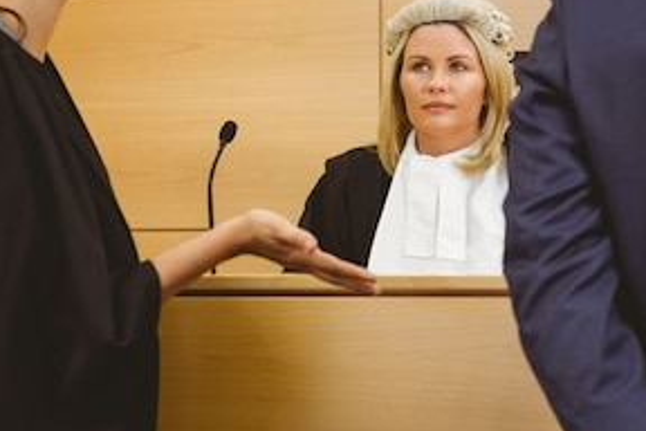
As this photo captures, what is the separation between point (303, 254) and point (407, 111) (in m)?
1.94

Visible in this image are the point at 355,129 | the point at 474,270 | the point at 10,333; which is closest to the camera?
the point at 10,333

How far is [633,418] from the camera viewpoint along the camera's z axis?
124 cm

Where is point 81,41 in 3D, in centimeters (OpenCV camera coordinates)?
(-77, -56, 494)

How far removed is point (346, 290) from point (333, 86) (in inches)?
102

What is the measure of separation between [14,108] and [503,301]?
2.35 ft

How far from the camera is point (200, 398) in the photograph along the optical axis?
7.37 ft

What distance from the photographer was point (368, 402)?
2.17m

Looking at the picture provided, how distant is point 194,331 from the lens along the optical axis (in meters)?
2.25

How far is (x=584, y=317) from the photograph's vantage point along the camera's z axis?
50.1 inches

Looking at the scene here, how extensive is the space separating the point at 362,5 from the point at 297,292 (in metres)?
2.63

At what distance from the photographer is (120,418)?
1.93m

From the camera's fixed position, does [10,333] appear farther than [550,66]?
Yes

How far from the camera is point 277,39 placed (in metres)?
4.80

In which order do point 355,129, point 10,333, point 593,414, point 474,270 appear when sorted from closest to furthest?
point 593,414, point 10,333, point 474,270, point 355,129

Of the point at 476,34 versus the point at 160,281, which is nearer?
the point at 160,281

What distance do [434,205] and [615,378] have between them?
8.01ft

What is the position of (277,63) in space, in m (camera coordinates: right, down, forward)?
(-0.14, -0.47, 4.79)

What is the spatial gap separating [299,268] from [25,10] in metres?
0.54

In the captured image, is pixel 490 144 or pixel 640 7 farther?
pixel 490 144

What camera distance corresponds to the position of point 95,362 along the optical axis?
1868 mm

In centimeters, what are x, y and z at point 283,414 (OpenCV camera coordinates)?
(-6, 29, 221)

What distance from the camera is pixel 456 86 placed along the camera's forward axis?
3.76 m
